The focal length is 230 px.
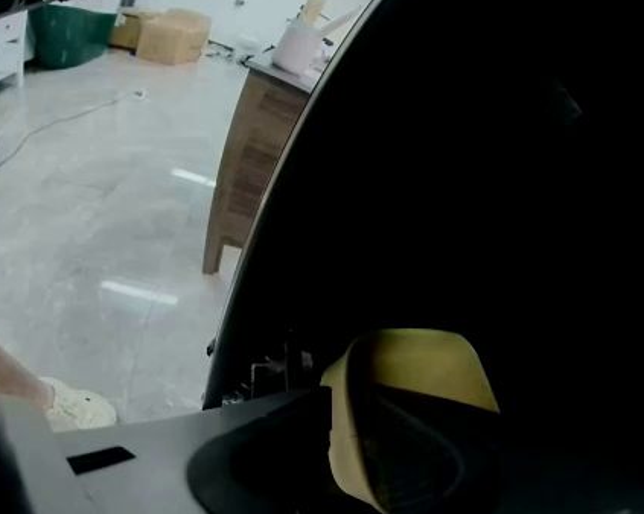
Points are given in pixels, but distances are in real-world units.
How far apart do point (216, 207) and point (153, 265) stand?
1.671 ft

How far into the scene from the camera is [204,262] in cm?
98.8

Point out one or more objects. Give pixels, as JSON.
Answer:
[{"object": "pale yellow container", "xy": [428, 365]}]

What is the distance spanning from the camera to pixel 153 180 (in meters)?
1.215

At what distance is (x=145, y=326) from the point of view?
31.36 inches

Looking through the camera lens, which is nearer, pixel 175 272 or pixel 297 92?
pixel 297 92

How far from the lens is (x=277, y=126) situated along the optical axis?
0.546 m

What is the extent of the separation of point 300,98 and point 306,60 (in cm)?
11.4

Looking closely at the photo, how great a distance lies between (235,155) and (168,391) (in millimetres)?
839

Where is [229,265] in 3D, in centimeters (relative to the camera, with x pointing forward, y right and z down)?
(114.5, -47.3, 4.0)

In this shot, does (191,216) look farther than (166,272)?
Yes

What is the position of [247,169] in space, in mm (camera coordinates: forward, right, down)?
(639, -217, -252)

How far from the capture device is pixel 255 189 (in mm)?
696

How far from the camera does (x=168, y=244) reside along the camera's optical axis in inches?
41.27

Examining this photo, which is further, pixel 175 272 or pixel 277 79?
pixel 175 272

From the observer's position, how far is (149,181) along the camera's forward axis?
1.198m

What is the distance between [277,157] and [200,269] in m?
0.723

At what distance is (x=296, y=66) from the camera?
0.482m
